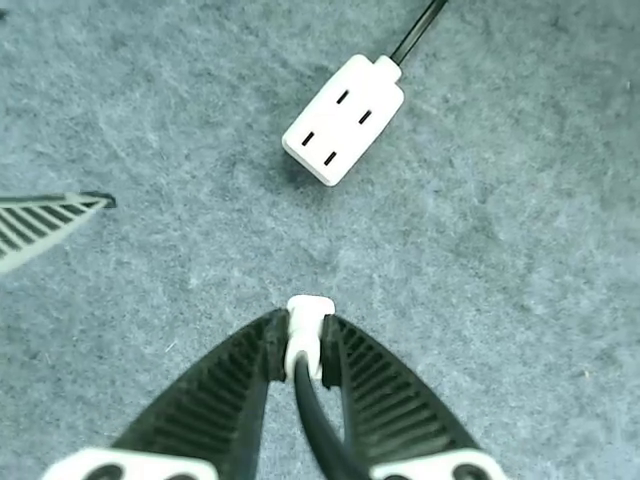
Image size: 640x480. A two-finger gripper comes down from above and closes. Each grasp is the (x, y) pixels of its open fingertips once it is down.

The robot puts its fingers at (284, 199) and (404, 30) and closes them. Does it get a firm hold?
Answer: Yes

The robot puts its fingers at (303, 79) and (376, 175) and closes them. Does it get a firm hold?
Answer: Yes

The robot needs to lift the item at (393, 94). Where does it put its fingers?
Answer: [[301, 77], [391, 158]]

